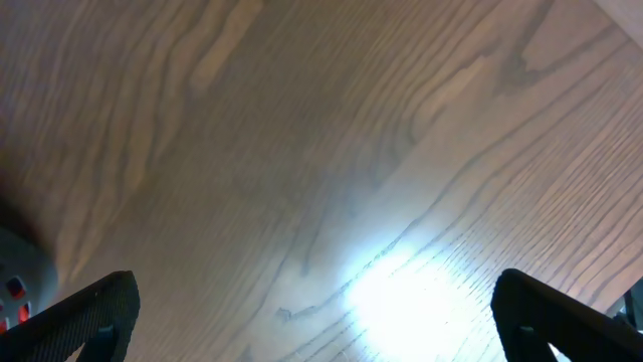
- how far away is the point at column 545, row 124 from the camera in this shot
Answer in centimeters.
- 29.6 centimeters.
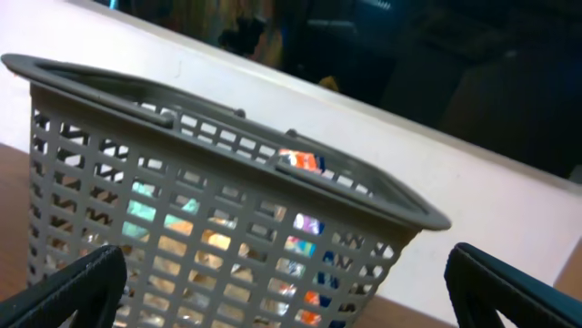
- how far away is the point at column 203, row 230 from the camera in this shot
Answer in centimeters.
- 26.2 centimeters.
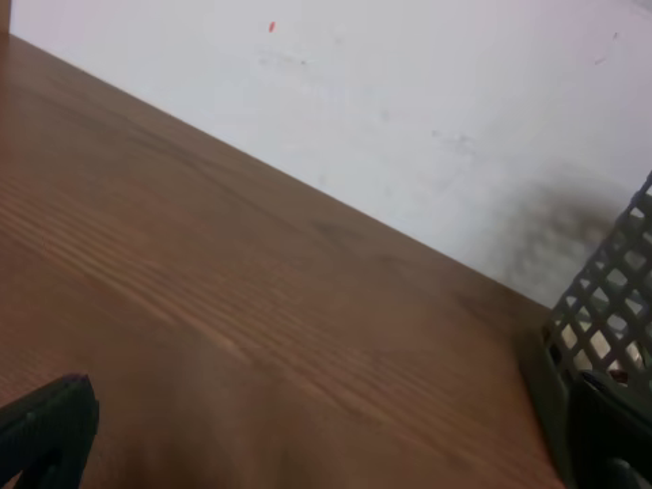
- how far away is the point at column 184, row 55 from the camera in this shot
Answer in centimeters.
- 57.7 centimeters.
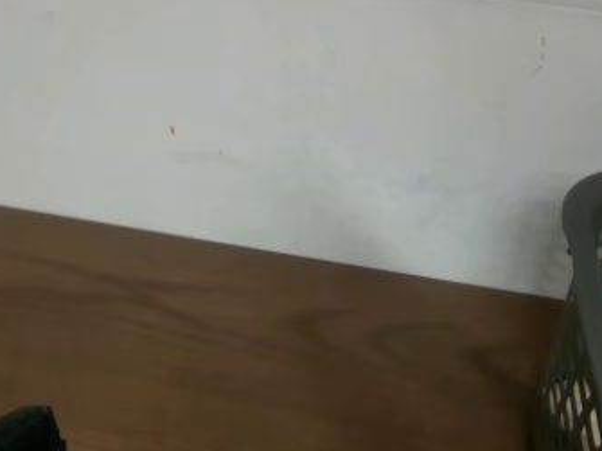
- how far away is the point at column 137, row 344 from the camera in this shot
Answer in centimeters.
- 65.3 centimeters.
